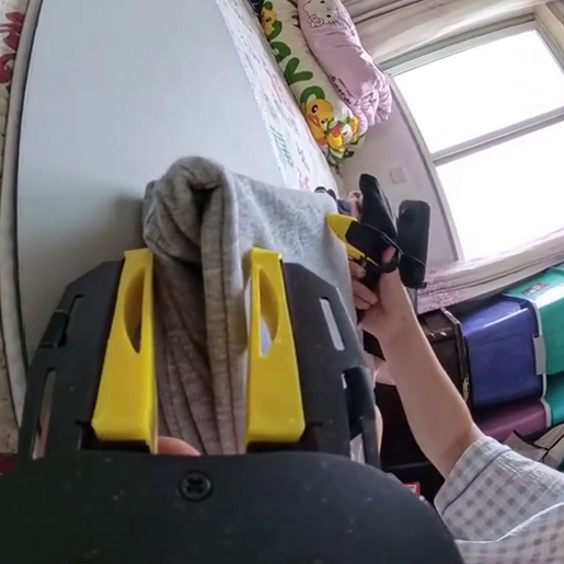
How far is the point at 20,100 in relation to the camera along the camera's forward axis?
0.12 metres

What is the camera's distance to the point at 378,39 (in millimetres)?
1777

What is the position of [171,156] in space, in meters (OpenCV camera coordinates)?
(-0.094, -0.110, 0.240)

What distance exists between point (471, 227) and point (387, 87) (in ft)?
3.92

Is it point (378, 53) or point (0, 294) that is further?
point (378, 53)

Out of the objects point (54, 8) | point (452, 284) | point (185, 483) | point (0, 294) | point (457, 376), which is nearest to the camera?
point (185, 483)

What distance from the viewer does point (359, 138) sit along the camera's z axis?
1840mm

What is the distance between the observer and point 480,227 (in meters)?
2.04

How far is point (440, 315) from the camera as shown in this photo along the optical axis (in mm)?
1567

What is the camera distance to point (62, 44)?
0.14 m

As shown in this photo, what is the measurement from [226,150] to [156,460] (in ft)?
1.19

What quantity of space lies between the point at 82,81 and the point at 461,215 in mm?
2445

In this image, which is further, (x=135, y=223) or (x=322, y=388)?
(x=135, y=223)

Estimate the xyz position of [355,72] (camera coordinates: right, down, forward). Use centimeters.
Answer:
(42.5, -101.5, 132.2)

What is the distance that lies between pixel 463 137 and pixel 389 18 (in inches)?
40.88

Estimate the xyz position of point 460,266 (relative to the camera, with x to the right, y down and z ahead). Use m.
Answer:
(1.135, -0.066, 1.817)

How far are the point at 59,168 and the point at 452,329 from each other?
148.4 cm

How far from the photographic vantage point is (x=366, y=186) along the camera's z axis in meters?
0.71

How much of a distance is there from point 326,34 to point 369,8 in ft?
3.11

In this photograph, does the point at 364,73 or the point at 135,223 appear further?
the point at 364,73

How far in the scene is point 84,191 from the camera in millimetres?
148

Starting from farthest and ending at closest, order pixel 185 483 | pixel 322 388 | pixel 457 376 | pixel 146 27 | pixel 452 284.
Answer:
pixel 452 284, pixel 457 376, pixel 146 27, pixel 322 388, pixel 185 483

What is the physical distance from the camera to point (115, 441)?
5.9 centimetres
